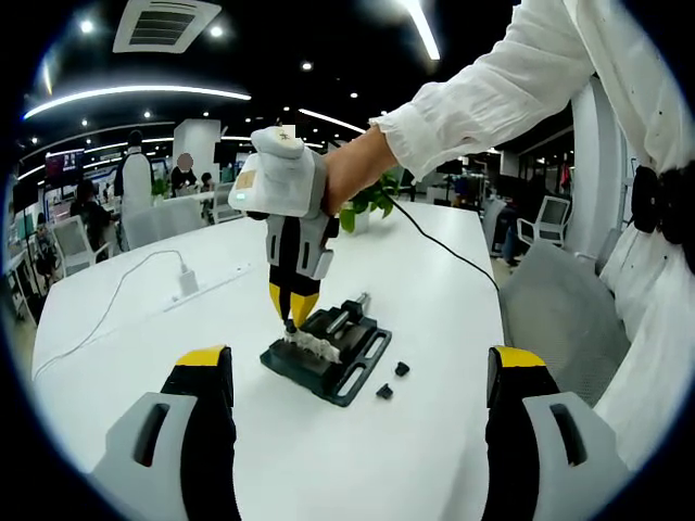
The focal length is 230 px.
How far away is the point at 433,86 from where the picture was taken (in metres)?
0.179

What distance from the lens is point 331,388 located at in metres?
0.230

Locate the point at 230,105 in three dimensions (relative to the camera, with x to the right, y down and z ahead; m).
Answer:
(-2.915, -3.428, 3.944)

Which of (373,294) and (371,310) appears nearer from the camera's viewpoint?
(371,310)

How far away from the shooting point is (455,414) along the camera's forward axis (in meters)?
0.195

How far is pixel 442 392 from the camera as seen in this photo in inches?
9.04

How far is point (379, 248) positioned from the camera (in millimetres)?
750

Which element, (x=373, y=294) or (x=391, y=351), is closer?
(x=391, y=351)

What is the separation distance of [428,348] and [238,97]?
4.963 meters

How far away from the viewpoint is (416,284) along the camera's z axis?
508mm

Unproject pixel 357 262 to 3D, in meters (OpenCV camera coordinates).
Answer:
(0.005, 0.025, 0.624)

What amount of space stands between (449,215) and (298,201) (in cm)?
140.2

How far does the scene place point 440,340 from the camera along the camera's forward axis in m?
0.326

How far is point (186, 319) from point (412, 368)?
1.268ft

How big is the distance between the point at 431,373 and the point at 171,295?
0.528 metres

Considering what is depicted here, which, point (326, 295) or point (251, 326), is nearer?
point (251, 326)

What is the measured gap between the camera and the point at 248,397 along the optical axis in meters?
0.207
